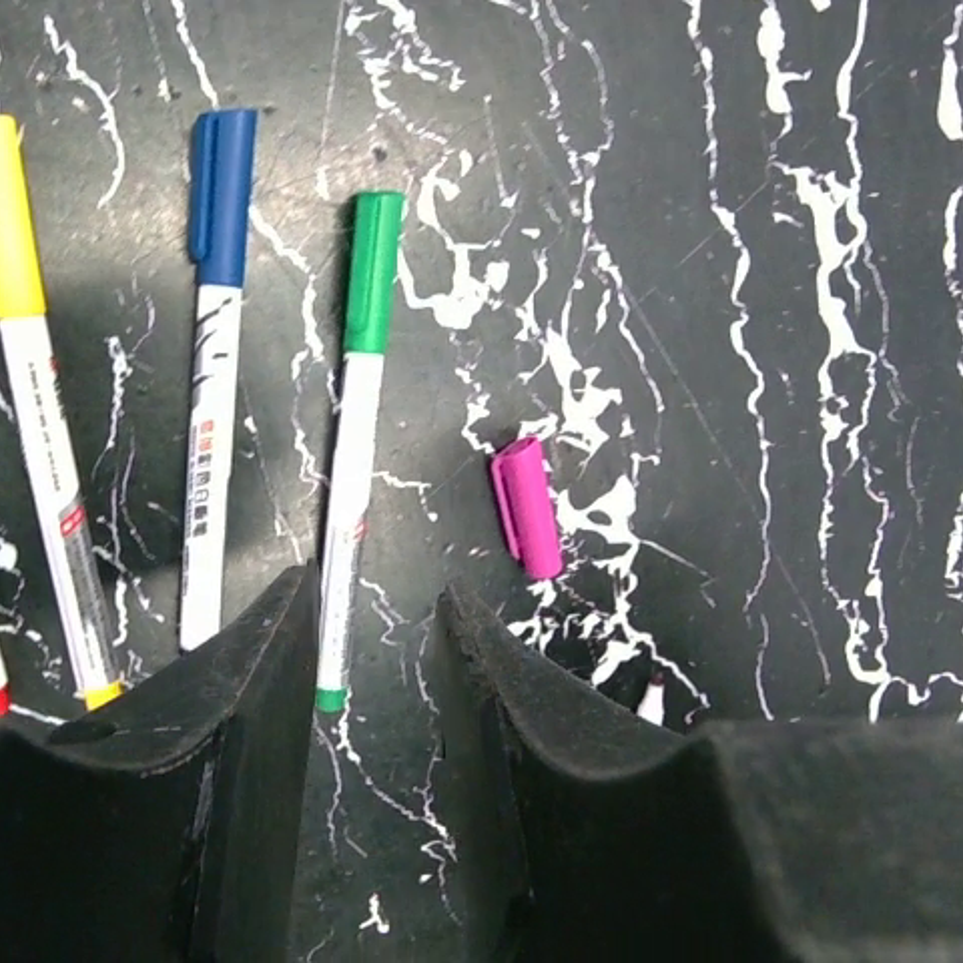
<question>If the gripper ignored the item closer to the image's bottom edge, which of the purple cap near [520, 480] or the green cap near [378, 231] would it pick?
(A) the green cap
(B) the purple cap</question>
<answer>A</answer>
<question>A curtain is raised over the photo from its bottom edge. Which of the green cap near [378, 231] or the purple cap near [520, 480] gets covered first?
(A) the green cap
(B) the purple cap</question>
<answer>B</answer>
